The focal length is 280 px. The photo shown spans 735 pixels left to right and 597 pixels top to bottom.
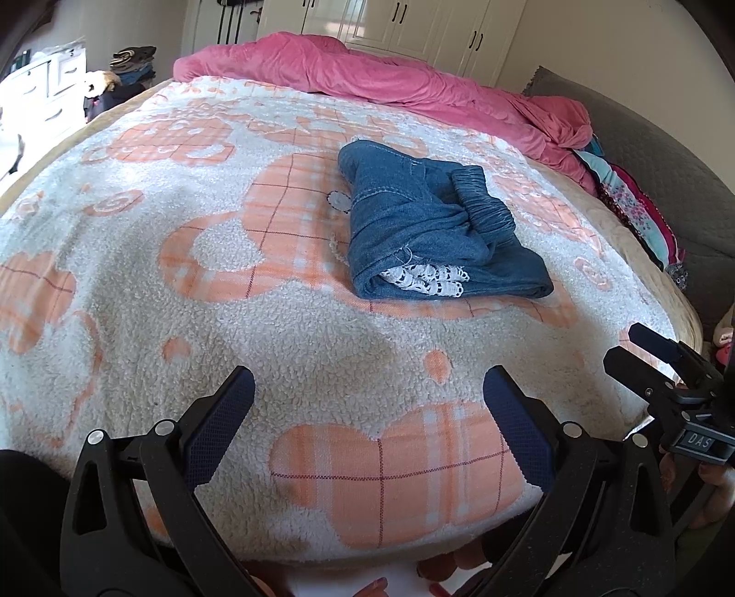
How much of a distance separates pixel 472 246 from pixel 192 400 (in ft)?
0.580

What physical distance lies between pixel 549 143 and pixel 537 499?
46.90 inches

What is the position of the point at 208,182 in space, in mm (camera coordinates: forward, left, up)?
(228, 155, 107)

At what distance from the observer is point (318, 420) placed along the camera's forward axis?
0.126 meters

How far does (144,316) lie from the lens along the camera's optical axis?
12.5 cm

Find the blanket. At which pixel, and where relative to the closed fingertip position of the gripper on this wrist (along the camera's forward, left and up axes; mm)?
[138,285], offset (4, 144, 39)

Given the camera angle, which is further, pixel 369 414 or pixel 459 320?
pixel 459 320

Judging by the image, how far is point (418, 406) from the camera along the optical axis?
0.142m

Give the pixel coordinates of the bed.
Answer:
(689, 317)

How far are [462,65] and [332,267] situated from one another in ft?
9.859

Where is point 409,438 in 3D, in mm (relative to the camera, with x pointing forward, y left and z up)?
(131, -21, -75)

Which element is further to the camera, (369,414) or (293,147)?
(293,147)

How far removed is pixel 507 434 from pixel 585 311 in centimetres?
24.3

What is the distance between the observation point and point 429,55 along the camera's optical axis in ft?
6.296

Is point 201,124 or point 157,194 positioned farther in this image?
point 201,124

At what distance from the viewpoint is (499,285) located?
7.82 inches

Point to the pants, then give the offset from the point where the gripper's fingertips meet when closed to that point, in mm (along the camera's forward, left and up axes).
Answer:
(427, 230), offset (33, -36, 72)

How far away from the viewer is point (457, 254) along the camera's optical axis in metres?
0.157

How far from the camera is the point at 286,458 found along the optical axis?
0.112 metres

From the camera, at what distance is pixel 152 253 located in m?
0.154
